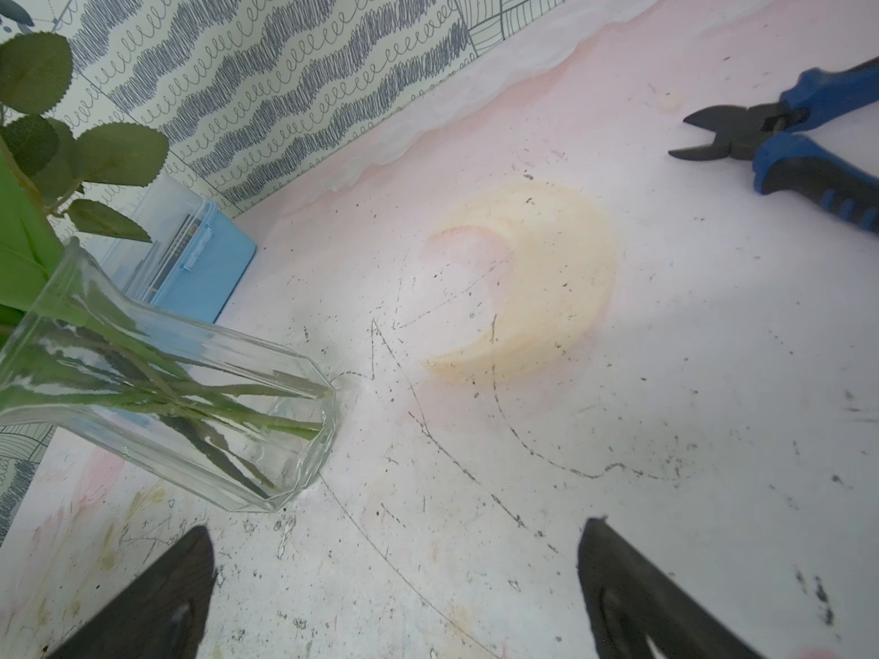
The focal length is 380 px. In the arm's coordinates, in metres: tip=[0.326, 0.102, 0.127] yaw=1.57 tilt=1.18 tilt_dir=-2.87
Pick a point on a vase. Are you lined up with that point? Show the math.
Vase: at (90, 358)
Spot straight below the gripper: (528, 583)
Offset right in the picture ≈ -0.142 m
Offset up in the picture ≈ 0.077 m
Picture right, in the arm's axes = (cos(yaw), sin(yaw)) = (cos(1.57), sin(1.57)) = (0.001, 1.000)
Picture up, in the arm's axes = (-sin(yaw), cos(yaw)) = (-1.000, 0.001)
Move = offset right × picture right + offset up × picture up = -0.142 × (0.001, 1.000) + 0.077 × (-1.000, 0.001) = (-0.077, -0.142) m
Goal = tip + move = (0.326, 0.102) + (-0.077, -0.142) = (0.249, -0.040) m
Length of the move = √((-0.077)² + (-0.142)²) = 0.162 m
Lined up (within 0.02 m)? 0.162 ≥ 0.02, so no
